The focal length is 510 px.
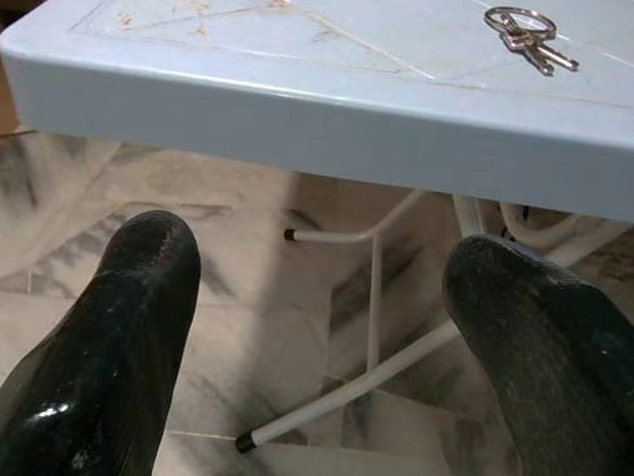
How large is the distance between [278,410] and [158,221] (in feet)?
2.686

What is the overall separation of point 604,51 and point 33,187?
3.965 feet

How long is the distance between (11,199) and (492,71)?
1.177m

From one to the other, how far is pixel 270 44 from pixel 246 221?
903mm

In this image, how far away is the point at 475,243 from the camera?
0.099m

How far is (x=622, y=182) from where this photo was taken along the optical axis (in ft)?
0.759

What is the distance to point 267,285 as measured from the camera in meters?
1.020

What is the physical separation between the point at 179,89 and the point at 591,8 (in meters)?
0.282

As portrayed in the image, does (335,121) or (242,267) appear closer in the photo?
(335,121)

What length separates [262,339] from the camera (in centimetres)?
93.8

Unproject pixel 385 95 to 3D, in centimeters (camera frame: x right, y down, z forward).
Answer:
(3.1, -6.5, 22.9)

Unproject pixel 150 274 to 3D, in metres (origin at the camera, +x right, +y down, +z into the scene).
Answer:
(-0.026, 0.006, 0.076)

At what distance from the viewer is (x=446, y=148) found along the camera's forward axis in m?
0.231

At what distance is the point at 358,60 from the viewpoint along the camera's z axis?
0.252 meters

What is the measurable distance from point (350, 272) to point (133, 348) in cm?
100.6

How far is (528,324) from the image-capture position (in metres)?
0.077

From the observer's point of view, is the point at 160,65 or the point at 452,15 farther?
the point at 452,15

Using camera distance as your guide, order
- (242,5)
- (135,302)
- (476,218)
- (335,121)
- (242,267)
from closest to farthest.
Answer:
(135,302) → (335,121) → (242,5) → (476,218) → (242,267)

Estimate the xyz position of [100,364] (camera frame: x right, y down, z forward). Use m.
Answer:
(-0.026, 0.015, 0.059)

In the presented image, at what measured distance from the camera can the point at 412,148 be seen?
233mm

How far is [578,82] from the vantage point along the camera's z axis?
0.258 m

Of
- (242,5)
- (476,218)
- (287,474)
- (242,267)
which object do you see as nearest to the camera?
(242,5)

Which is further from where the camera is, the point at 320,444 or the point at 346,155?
the point at 320,444
